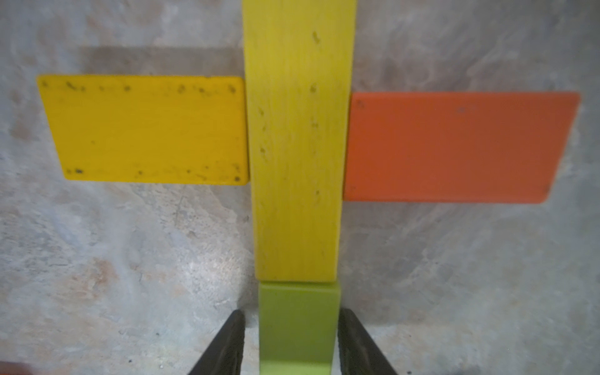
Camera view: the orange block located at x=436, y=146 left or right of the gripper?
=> Right.
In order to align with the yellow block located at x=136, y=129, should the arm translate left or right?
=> Left.
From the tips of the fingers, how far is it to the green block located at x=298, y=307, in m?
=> Approx. 0.023 metres.
